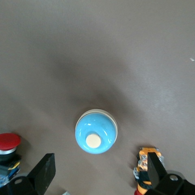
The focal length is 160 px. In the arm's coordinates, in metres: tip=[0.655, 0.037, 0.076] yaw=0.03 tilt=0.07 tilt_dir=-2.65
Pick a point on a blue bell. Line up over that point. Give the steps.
Blue bell: at (96, 131)
Going straight down, the gripper lands at: (104, 138)
Gap right in the image ≈ -0.011 m
Gap up in the image ≈ 0.010 m
Image right, in the arm's axes = (cos(yaw), sin(yaw)) = (cos(0.03), sin(0.03)) = (1.000, 0.030)
Image up, in the arm's axes = (-sin(yaw), cos(yaw)) = (-0.030, 1.000)
Move = gap right × image right + gap up × image up = -0.011 × (1.000, 0.030) + 0.010 × (-0.030, 1.000) = (-0.011, 0.010) m
New position = tip + move = (0.655, 0.037) + (-0.011, 0.010) = (0.644, 0.047) m
Length of the move = √((-0.011)² + 0.010²) = 0.015 m
Lined up before moving (within 0.02 m)? 0.015 < 0.02, so yes
